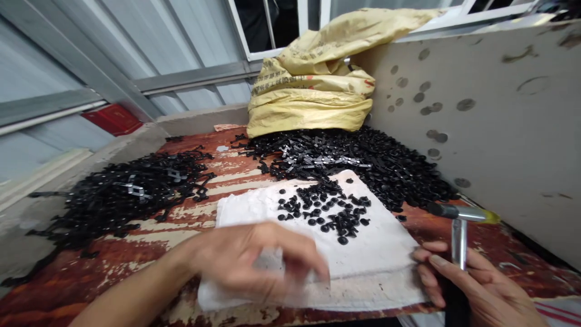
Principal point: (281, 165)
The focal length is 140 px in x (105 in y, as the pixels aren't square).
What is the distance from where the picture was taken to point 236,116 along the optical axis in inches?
28.70

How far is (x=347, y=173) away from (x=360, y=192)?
0.071 m

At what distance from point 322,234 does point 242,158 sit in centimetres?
39.7

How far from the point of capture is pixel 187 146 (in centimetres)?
65.8

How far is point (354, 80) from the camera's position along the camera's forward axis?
1.293 feet

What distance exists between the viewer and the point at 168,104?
0.755 metres

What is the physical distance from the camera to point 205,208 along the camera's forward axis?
1.193 ft

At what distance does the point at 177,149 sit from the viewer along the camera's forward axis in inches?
25.49

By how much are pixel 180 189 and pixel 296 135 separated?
1.306ft

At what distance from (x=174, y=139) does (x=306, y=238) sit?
34.81 inches

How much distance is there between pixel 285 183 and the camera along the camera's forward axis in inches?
14.19

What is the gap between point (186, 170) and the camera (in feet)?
1.636

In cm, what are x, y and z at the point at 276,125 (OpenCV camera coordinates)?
(-1.5, -17.2, 46.3)

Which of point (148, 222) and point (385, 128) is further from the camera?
point (385, 128)

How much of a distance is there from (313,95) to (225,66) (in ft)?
1.681

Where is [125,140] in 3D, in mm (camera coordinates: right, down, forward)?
(-633, -129, 574)

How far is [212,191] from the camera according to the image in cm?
40.8

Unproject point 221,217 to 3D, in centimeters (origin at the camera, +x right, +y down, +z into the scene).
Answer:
(-13.1, 15.5, 31.3)

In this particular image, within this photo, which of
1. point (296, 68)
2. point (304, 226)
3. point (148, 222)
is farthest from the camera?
point (296, 68)

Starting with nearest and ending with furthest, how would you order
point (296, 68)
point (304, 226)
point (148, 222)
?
point (304, 226)
point (148, 222)
point (296, 68)

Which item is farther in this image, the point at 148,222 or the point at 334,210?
the point at 148,222

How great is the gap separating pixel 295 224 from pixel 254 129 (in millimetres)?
421

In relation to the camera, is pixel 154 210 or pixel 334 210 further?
pixel 154 210
